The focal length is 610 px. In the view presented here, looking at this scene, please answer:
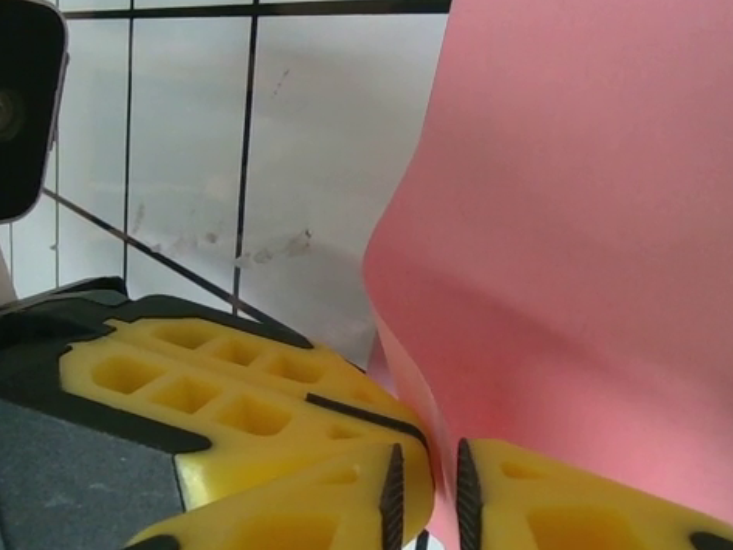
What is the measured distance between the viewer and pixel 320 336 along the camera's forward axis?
0.190 m

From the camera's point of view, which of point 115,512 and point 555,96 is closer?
point 115,512

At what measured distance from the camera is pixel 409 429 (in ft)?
0.355

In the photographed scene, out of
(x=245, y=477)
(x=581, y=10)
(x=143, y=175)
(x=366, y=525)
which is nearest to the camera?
(x=366, y=525)

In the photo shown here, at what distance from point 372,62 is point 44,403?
112 mm

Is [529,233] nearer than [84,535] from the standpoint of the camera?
No

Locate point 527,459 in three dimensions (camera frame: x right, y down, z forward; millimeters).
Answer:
(21, 25, 81)

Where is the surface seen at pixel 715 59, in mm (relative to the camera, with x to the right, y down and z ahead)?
(59, -37, 98)

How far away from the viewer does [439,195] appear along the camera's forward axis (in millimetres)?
148

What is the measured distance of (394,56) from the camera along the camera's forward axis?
0.154 meters

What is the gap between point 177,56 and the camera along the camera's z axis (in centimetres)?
24.1

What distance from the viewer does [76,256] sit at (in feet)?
1.145

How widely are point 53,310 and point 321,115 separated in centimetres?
8.9

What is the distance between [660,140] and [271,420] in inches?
3.33

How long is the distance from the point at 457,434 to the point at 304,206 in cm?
8.2

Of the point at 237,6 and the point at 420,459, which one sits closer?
the point at 420,459

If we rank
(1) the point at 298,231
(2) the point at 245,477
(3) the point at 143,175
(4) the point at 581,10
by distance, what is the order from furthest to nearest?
(3) the point at 143,175 > (1) the point at 298,231 > (4) the point at 581,10 > (2) the point at 245,477

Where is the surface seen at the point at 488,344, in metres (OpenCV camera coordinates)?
(0.028, 0.016, 0.141)

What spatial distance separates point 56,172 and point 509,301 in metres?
0.317

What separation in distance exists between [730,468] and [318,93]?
0.456 feet

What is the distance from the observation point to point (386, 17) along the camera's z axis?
15.5cm

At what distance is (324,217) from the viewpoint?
0.182 meters

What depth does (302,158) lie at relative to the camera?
18.7 cm
